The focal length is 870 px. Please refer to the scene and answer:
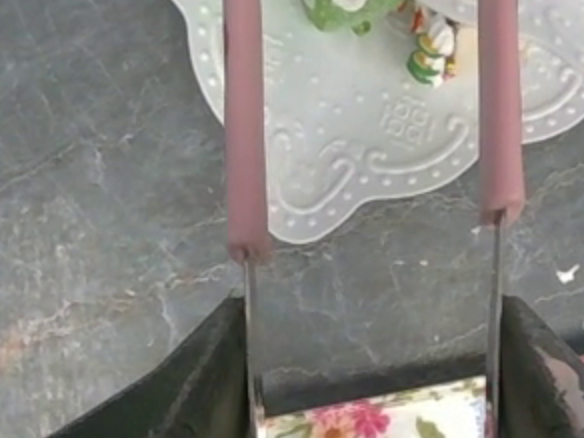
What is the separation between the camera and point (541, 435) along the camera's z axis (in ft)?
0.300

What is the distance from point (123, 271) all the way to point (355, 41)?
0.128m

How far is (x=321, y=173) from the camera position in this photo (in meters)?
0.336

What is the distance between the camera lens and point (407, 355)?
14.37 inches

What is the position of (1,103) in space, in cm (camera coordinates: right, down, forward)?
(-10.9, -4.4, 34.0)

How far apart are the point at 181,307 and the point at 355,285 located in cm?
7.1

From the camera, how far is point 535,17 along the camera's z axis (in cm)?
20.7

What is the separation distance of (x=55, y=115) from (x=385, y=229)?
0.137 meters

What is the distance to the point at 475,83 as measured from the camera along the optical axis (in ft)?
1.107

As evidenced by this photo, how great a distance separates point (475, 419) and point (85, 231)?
17.9 cm

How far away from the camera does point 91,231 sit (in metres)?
0.348

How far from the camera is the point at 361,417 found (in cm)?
36.2

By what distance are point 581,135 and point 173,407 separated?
0.997 feet

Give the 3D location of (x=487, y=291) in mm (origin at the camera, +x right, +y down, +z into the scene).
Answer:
(84, 31, 366)

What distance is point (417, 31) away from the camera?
32.3cm

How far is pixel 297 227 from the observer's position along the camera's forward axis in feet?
1.087

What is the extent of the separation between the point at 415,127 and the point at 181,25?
3.92 inches

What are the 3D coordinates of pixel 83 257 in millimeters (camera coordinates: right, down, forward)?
(-80, 15, 349)
